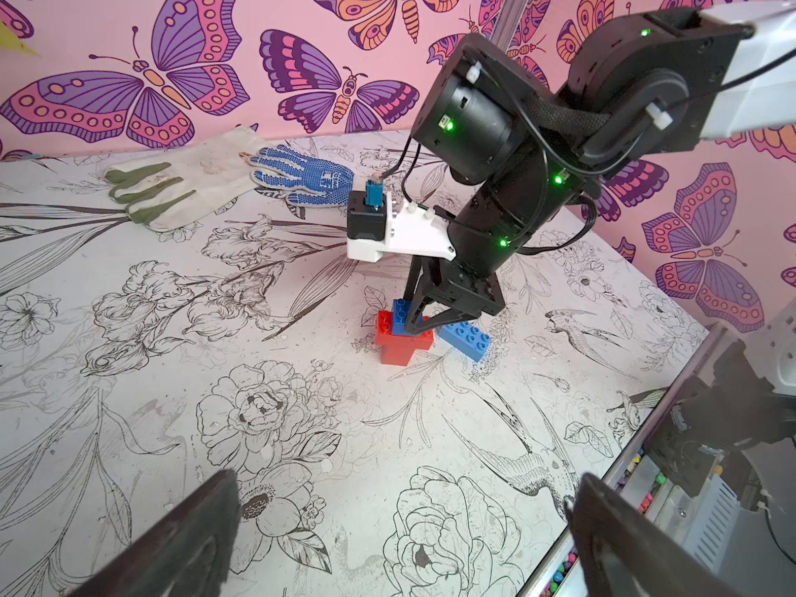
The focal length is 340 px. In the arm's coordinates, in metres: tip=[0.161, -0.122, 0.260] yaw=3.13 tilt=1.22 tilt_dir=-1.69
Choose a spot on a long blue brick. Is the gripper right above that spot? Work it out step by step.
Long blue brick: pixel (465, 340)
Going straight down, the gripper lands at: (330, 582)
Error right in the image ≈ 0.136 m
Error up in the image ≈ 0.232 m
Image right, in the arm's axes = (cos(yaw), sin(yaw)) = (cos(3.13), sin(3.13)) = (-1.000, 0.012)
Image up, in the arm's axes = (-sin(yaw), cos(yaw)) = (-0.012, -1.000)
Move = error right × image right + error up × image up = 0.136 × (-1.000, 0.012) + 0.232 × (-0.012, -1.000) = (-0.139, -0.230) m
Target = tip + move = (0.161, -0.122) + (-0.139, -0.230) = (0.022, -0.352) m
Length of the move = √((-0.139)² + (-0.230)²) = 0.269 m
Lined up (within 0.02 m)? 0.269 ≥ 0.02, so no
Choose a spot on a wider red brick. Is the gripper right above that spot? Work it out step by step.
Wider red brick: pixel (384, 328)
Going straight down, the gripper lands at: (330, 582)
Error right in the image ≈ 0.024 m
Error up in the image ≈ 0.204 m
Image right, in the arm's axes = (cos(yaw), sin(yaw)) = (cos(3.13), sin(3.13)) = (-1.000, 0.012)
Image up, in the arm's axes = (-sin(yaw), cos(yaw)) = (-0.012, -1.000)
Move = error right × image right + error up × image up = 0.024 × (-1.000, 0.012) + 0.204 × (-0.012, -1.000) = (-0.026, -0.204) m
Target = tip + move = (0.161, -0.122) + (-0.026, -0.204) = (0.135, -0.326) m
Length of the move = √((-0.026)² + (-0.204)²) = 0.206 m
Lined up (within 0.02 m)? 0.206 ≥ 0.02, so no
